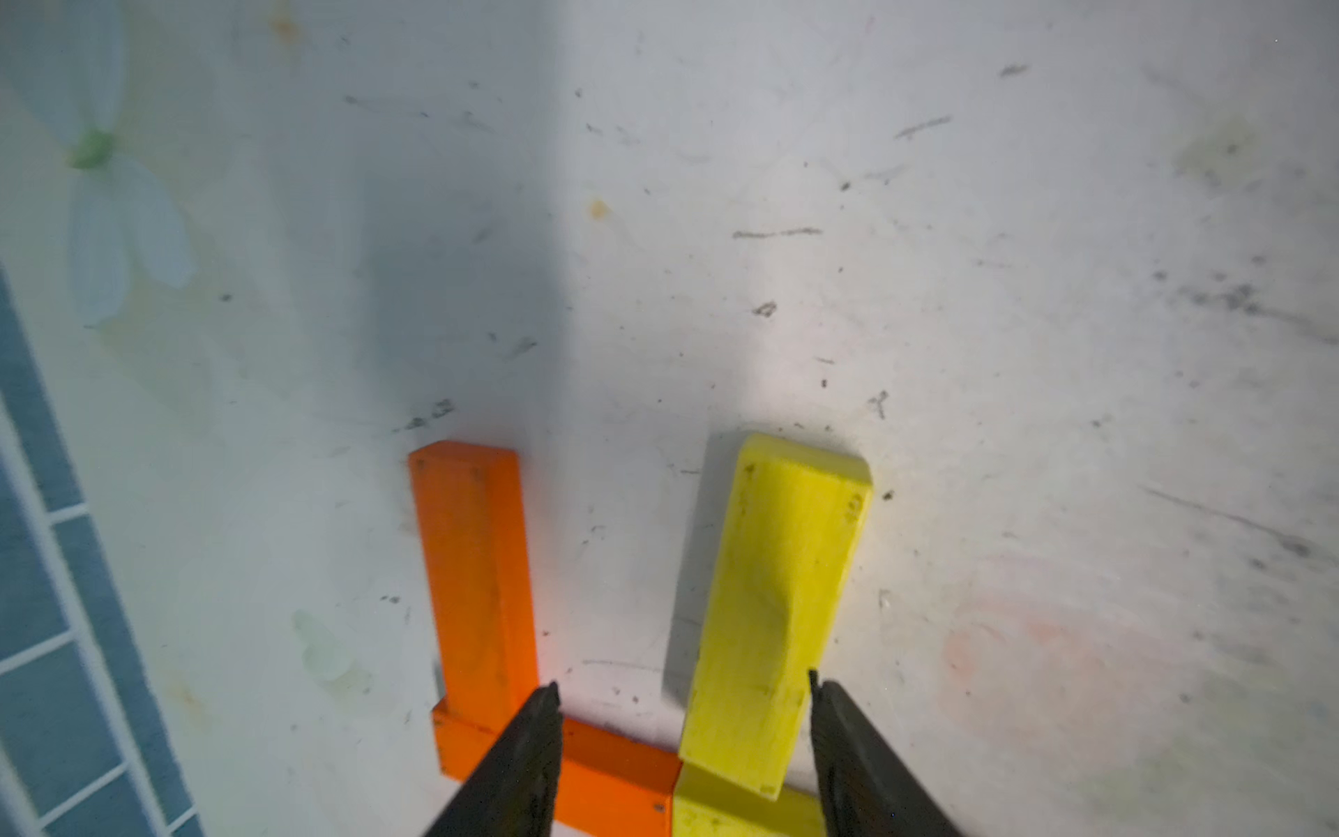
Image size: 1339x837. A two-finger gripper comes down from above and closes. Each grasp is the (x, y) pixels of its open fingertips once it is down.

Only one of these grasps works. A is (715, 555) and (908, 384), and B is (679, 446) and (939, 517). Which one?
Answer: B

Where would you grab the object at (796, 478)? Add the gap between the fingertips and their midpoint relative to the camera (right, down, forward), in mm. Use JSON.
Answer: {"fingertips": [[673, 580], [868, 651]], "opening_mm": 51, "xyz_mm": [23, 44, 122]}

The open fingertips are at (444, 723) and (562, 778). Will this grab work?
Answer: No

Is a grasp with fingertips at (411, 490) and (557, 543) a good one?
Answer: Yes

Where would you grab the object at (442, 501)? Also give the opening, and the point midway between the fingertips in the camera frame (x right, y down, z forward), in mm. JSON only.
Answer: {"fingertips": [[417, 601], [582, 636]], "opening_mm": 66, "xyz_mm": [-60, 57, 156]}

